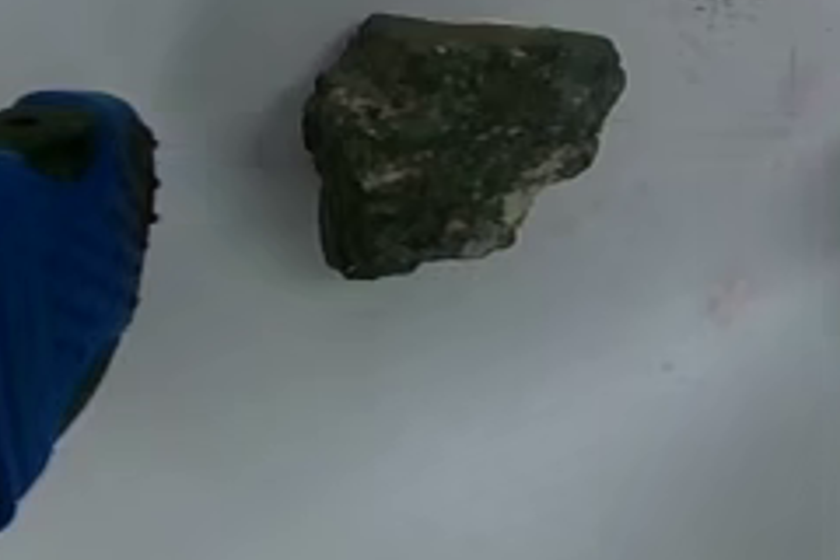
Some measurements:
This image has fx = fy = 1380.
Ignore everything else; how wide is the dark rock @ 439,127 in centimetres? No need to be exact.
2 cm
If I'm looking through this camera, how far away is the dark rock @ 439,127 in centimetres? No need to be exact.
11 cm
